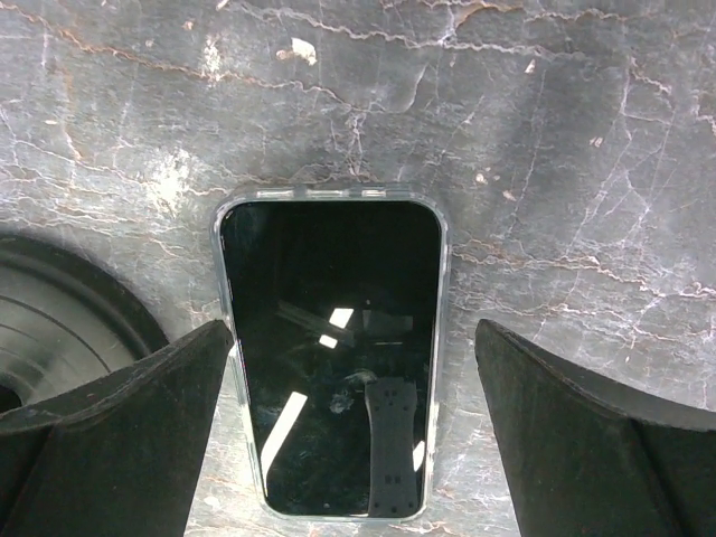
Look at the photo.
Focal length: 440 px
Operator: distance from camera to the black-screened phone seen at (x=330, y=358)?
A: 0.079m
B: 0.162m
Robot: B
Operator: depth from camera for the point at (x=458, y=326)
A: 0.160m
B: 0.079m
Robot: A
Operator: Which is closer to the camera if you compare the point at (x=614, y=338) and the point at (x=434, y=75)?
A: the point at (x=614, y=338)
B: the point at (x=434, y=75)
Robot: B
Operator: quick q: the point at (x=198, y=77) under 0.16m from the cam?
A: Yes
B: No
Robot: A
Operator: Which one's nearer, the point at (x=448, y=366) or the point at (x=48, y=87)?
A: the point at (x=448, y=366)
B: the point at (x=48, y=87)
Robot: B
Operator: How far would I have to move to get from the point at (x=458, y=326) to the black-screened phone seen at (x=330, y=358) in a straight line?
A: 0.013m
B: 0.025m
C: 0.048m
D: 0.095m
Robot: C
